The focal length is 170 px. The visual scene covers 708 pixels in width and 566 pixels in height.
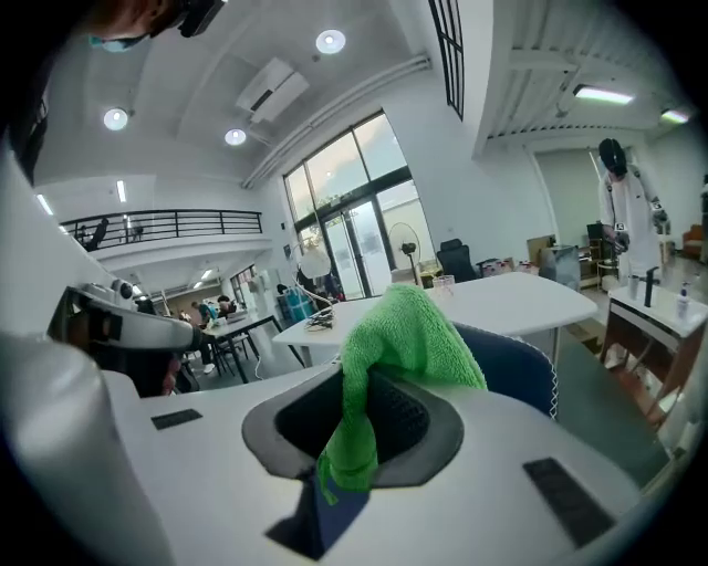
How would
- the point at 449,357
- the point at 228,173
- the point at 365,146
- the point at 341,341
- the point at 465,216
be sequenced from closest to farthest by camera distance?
the point at 449,357 → the point at 341,341 → the point at 465,216 → the point at 365,146 → the point at 228,173

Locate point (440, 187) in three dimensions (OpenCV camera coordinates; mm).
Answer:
(1584, -1760, 2683)

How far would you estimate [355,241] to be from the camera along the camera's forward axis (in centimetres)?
395.0

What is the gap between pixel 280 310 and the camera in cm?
488.6

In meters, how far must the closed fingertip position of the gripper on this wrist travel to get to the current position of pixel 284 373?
2.122

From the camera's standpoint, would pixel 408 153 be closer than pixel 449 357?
No

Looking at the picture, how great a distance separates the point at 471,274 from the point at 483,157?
220.7 cm

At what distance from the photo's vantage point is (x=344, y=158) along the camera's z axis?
3.655m

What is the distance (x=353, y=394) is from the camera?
0.086 metres

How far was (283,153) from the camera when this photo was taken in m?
3.826

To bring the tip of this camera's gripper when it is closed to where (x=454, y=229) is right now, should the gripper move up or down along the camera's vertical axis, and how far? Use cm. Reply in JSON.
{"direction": "up", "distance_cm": 101.2}

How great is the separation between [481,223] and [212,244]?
19.577ft

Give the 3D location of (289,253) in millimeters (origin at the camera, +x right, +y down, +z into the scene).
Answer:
(-1942, -821, 4670)

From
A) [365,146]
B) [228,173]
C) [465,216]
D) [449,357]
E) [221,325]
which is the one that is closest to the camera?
[449,357]

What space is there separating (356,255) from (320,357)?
263.6 cm

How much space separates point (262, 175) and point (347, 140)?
2850mm

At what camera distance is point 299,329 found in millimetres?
771

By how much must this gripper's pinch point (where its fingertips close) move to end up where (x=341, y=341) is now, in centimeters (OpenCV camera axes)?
(-4.1, 14.4, 43.0)

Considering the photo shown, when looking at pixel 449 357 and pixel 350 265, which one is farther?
pixel 350 265

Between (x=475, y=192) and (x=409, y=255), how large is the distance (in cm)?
175.5

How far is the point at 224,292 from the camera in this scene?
7.415m

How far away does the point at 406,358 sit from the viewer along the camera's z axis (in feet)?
0.269

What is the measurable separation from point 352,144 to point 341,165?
0.605m

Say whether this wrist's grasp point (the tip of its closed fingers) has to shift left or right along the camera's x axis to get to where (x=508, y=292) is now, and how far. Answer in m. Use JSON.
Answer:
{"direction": "right", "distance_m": 0.585}

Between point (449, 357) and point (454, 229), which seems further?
point (454, 229)

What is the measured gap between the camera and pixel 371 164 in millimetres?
3394

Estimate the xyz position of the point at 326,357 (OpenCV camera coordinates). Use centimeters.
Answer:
(-34.6, 91.3, 189.4)
